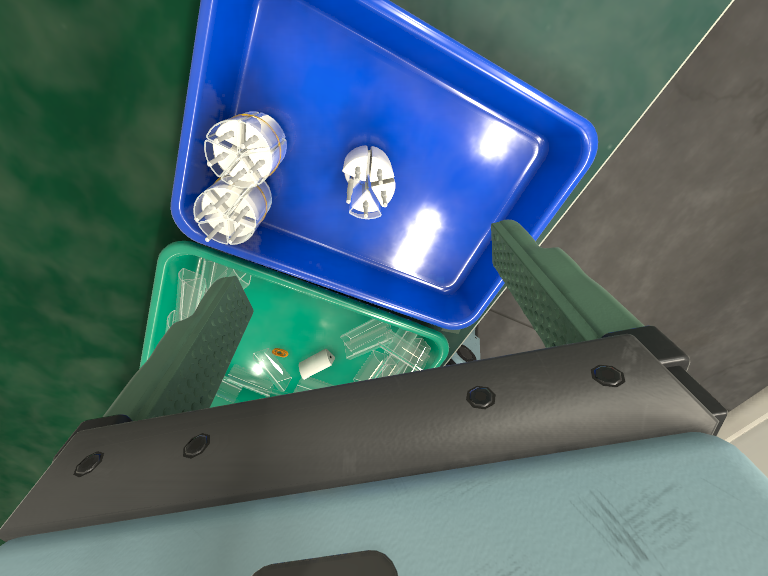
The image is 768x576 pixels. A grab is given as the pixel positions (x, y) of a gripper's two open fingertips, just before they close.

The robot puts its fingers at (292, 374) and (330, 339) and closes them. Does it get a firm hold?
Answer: No

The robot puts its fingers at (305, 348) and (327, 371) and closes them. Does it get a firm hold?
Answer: Yes

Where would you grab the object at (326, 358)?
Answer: [[297, 377], [337, 344]]

